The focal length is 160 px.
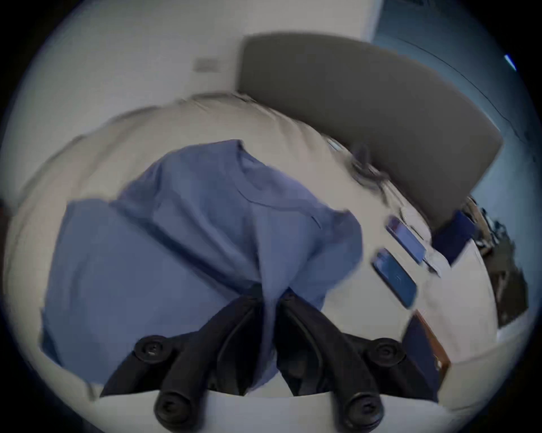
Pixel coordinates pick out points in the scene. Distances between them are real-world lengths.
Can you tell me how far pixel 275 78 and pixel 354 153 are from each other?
594 mm

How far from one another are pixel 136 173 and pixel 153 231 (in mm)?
223

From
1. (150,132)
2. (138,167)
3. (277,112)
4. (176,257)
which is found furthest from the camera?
(277,112)

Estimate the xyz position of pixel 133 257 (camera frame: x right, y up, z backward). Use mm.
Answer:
(-190, -56, -162)

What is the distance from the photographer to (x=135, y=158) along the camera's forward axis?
1.022 ft

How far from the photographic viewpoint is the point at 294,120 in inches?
25.78

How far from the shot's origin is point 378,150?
19.14 inches

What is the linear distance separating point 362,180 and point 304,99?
1.571 ft

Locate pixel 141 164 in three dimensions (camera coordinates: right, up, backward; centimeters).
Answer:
(-32.5, 13.1, -30.2)

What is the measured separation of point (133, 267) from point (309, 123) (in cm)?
79.5

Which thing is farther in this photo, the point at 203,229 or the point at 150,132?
the point at 150,132

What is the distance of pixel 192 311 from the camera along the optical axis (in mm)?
151

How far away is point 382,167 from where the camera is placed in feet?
1.657

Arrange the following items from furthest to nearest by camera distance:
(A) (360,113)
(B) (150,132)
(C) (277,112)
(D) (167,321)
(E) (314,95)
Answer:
(C) (277,112), (E) (314,95), (A) (360,113), (B) (150,132), (D) (167,321)

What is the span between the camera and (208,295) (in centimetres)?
16.3

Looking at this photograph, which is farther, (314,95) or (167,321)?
(314,95)

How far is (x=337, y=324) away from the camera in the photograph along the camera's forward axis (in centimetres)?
18.7

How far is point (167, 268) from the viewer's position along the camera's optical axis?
168 millimetres

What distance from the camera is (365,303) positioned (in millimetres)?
213

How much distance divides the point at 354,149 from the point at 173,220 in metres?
0.552

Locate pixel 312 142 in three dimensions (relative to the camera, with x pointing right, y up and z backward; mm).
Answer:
(148, 269, -524)

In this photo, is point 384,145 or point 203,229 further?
point 384,145

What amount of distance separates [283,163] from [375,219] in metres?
0.275
